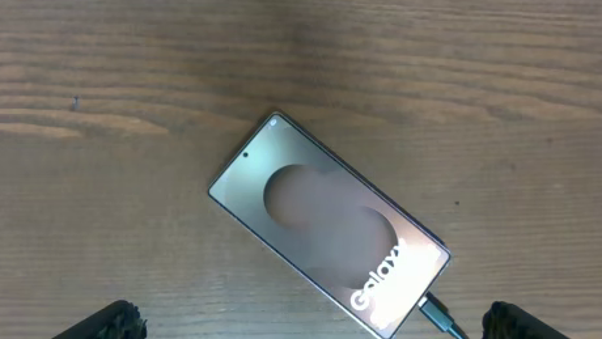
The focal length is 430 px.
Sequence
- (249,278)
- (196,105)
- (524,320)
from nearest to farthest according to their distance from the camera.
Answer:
(524,320) → (249,278) → (196,105)

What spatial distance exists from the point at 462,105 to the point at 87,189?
280 mm

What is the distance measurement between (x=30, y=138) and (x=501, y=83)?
35.0 centimetres

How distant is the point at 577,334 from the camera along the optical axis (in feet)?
0.966

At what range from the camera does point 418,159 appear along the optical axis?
313 millimetres

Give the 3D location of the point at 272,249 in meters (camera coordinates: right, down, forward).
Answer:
(-0.019, 0.054, 0.290)

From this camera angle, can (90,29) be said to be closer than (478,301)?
No

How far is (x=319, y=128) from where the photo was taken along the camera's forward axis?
31.4 centimetres

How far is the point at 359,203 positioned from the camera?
295mm

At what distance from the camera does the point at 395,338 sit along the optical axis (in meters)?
0.288

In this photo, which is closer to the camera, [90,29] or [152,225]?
[152,225]

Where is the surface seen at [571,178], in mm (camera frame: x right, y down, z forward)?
(207, 7, 316)

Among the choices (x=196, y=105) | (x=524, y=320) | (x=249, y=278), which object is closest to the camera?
(x=524, y=320)

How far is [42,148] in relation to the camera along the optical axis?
0.986 feet

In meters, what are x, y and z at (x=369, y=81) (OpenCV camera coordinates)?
(0.052, -0.066, 0.323)

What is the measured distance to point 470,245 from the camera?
303 millimetres

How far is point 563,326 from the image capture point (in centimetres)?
29.5

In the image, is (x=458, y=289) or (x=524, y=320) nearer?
(x=524, y=320)

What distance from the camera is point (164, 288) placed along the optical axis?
0.943ft

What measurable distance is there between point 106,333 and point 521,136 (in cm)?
31.9

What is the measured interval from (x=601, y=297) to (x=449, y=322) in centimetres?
11.9

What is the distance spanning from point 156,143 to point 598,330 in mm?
346

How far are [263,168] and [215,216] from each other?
4.8cm
